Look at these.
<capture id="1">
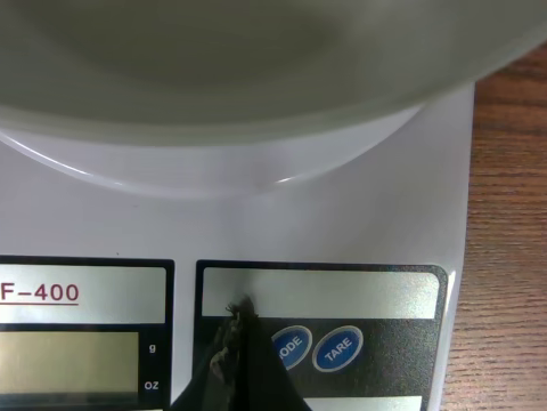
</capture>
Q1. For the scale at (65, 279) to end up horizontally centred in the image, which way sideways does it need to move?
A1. right

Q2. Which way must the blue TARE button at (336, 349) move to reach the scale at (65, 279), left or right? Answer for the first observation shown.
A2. left

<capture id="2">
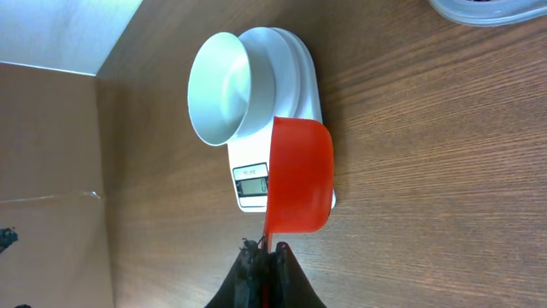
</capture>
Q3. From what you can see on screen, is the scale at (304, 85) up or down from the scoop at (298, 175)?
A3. up

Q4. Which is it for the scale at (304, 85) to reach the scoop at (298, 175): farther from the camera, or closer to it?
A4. closer

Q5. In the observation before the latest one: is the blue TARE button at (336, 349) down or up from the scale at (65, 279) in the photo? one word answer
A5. down

